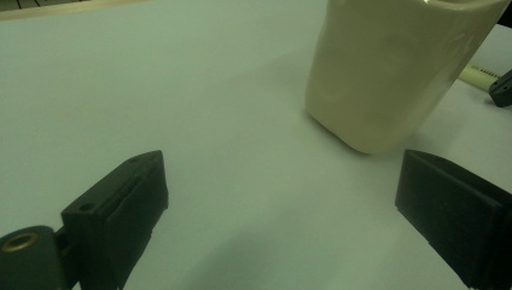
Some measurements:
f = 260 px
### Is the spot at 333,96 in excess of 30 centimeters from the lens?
no

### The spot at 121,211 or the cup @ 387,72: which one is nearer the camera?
spot at 121,211

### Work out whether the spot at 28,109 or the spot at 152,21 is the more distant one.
spot at 152,21

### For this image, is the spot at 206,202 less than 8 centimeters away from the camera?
no

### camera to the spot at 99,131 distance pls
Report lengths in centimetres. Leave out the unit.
19.5

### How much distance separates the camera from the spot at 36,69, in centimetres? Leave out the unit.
24.2

